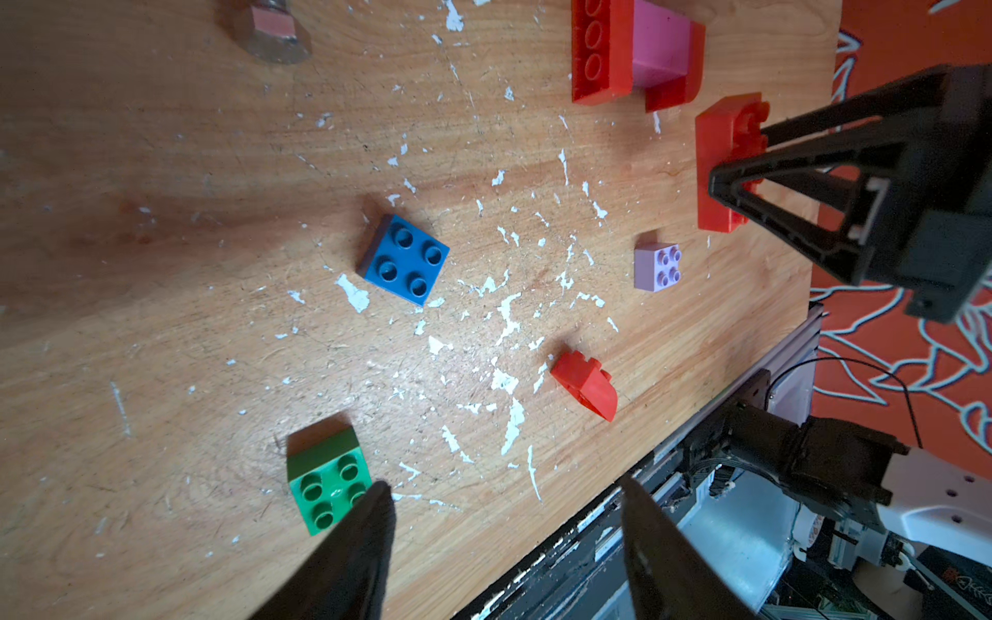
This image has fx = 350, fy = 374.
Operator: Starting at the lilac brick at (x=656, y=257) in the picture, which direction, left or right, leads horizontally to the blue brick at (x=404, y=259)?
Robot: left
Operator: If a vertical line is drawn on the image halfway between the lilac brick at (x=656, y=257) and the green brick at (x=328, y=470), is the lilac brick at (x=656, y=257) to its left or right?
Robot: right
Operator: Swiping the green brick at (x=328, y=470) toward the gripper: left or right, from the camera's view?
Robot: right
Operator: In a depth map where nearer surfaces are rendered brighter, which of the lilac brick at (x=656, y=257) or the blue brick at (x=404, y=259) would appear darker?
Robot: the lilac brick
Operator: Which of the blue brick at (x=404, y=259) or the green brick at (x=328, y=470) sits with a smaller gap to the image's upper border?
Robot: the blue brick
